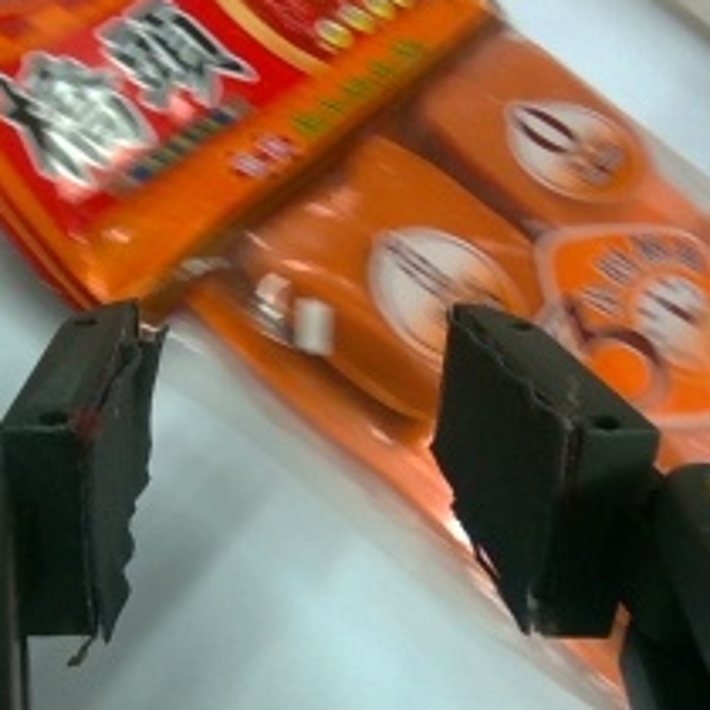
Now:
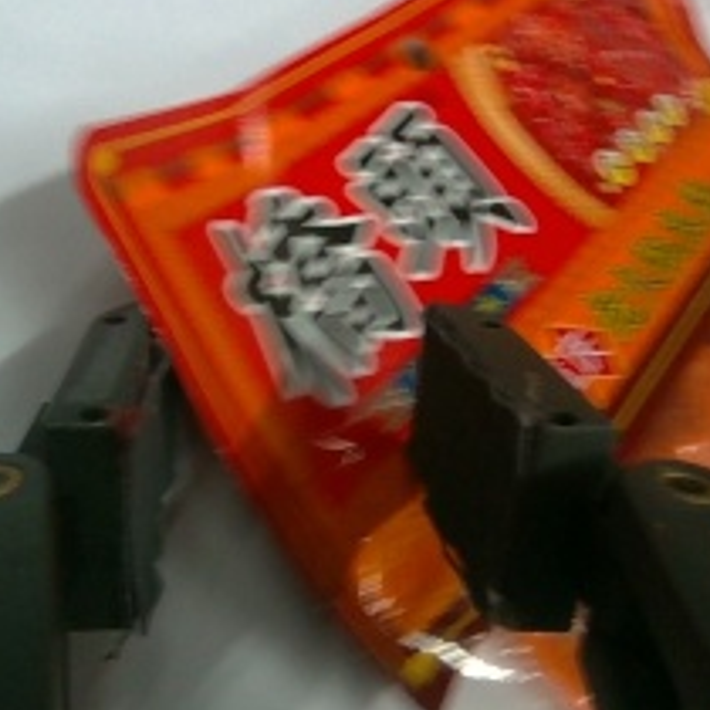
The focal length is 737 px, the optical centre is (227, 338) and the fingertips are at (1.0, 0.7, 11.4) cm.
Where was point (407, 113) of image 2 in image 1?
[155, 2]
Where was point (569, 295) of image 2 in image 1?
[280, 118]
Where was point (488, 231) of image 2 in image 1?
[215, 78]
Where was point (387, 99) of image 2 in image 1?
out of view
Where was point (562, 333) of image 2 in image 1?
[266, 140]
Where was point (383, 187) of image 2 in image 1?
[131, 52]
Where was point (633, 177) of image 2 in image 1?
[349, 40]
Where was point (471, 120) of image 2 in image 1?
[212, 5]
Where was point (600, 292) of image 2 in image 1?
[305, 115]
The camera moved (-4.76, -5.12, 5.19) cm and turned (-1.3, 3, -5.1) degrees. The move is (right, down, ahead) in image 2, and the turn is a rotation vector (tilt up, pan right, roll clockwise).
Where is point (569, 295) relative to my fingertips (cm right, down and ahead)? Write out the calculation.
In image 1: (280, 118)
Lens distortion: small
Without the rotation = (280, 118) rotated by (1.3, -3, 5.1) degrees = (262, 104)
Parallax in x = 262 − 569 = -307 px
Pixels from centre = 262 − 227 = 35 px
Depth = (focal length × move right − pixels from centre × move ahead) / parallax = (737 × (-4.76) − 35 × 5.19) / (-307) = (-3508.12 − 181.65) / (-307) = -3689.77 / (-307) = 12.0 cm
Right of the camera = (x − centre x) × depth / focal length = (569 − 227) × 12.0 / 737 = 5.6 cm
Down from the camera = (y − centre y) × depth / focal length = (295 − 338) × 12.0 / 737 = -0.7 cm
Offset = (right, down, depth) − fingertips = (5.6, -0.7, 12.0) − (1.0, 0.7, 11.4) = (4.6, -1.4, 0.6) cm
Between the fingers? maybe
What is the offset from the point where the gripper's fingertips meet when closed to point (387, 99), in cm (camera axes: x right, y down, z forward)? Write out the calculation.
In image 1: out of view, so can't triangulate
Depth by eye ≈ 13.2 cm
Right of the camera = (x − centre x) × depth / focal length = (387 − 227) × 13.2 / 737 = 2.9 cm
Down from the camera = (y − centre y) × depth / focal length = (99 − 338) × 13.2 / 737 = -4.3 cm
Offset = (right, down, depth) − fingertips = (2.9, -4.3, 13.2) − (1.0, 0.7, 11.4) = (1.9, -5.0, 1.8) cm
Between the fingers? no
